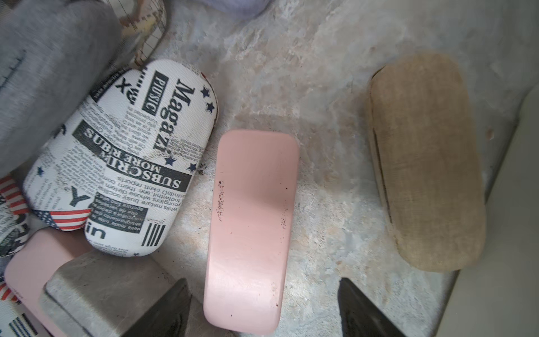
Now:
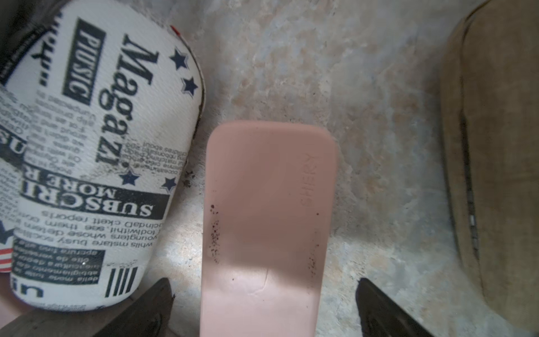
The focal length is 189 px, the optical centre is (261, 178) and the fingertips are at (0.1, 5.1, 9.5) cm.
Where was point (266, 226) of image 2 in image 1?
[253, 193]
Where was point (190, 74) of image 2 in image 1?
[211, 100]
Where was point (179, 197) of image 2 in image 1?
[194, 182]
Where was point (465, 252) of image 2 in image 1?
[387, 222]
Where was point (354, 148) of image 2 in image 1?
[315, 151]
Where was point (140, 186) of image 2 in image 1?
[175, 167]
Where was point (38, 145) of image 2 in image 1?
[123, 136]
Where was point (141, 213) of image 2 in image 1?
[173, 185]
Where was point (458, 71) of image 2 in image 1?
[370, 105]
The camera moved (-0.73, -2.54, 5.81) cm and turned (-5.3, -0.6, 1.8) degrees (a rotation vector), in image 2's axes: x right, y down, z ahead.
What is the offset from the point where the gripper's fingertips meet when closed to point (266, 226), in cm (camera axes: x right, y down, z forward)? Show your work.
In image 1: (253, 193)
Lens distortion: small
Corrected for the turn = (253, 193) rotated by (5.3, 0.6, -1.8) degrees = (255, 176)
Parallax in y = 176 − 226 = -50 px
Pixels from centre = 176 − 178 = -2 px
Depth = (focal length × move down − pixels from centre × move ahead) / parallax = (189 × (-2.54) − (-2) × 5.81) / (-50) = (-480.06 − (-11.62)) / (-50) = -468.44 / (-50) = 9.4 cm
Right of the camera ≈ 0.3 cm
Down from the camera ≈ 2.2 cm
Offset = (right, down, depth) − fingertips = (0.3, 2.2, 9.4) − (0.1, 5.1, 9.5) = (0.2, -2.9, -0.1) cm
Is that point where the fingertips would close? no
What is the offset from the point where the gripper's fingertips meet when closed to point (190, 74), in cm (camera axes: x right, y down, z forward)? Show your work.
In image 1: (211, 100)
Lens distortion: small
Corrected for the turn = (211, 100) rotated by (5.3, 0.6, -1.8) degrees = (208, 81)
Parallax in x = 208 − 190 = 18 px
Pixels from centre = 208 − 261 = -53 px
Depth = (focal length × move right − pixels from centre × move ahead) / parallax = (189 × (-0.73) − (-53) × 5.81) / 18 = (-137.97 − (-307.93)) / 18 = 169.96 / 18 = 9.4 cm
Right of the camera ≈ -3.5 cm
Down from the camera ≈ -4.9 cm
Offset = (right, down, depth) − fingertips = (-3.5, -4.9, 9.4) − (0.1, 5.1, 9.5) = (-3.6, -10.0, -0.1) cm
Is that point where the fingertips would close? no
